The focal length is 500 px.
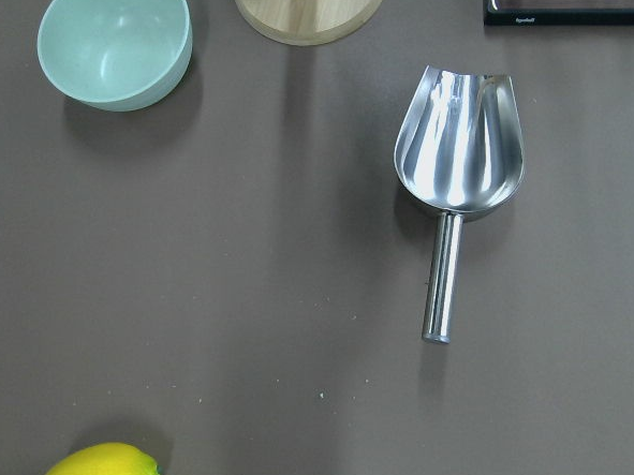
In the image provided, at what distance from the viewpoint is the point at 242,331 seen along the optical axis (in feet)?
1.325

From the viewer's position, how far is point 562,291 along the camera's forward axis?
385mm

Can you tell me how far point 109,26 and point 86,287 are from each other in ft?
0.802

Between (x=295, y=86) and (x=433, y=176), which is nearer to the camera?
(x=433, y=176)

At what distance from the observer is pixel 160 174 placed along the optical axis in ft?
1.457

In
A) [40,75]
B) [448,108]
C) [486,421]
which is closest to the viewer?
[486,421]

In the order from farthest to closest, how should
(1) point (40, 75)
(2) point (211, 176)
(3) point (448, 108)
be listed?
(1) point (40, 75), (2) point (211, 176), (3) point (448, 108)

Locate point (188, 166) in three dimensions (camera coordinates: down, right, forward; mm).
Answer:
(-63, -115, 443)

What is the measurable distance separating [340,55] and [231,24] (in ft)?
0.365

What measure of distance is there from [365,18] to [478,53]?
107 mm

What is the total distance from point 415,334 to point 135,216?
0.260 meters

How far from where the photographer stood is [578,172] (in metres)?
0.405

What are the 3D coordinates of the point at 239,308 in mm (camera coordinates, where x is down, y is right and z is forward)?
(58, -64, 409)

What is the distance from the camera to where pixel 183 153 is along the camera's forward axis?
1.464 feet

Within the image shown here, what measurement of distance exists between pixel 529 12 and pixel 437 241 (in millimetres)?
227

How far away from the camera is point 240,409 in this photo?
39.0cm

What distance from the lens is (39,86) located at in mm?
479

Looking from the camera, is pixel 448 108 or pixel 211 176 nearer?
pixel 448 108

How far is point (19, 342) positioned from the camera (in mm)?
422

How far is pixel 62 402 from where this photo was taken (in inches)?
16.00

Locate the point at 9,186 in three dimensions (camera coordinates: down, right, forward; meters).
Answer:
(-0.048, -0.285, 0.458)

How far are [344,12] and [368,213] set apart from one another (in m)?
0.189

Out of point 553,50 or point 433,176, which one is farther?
point 553,50
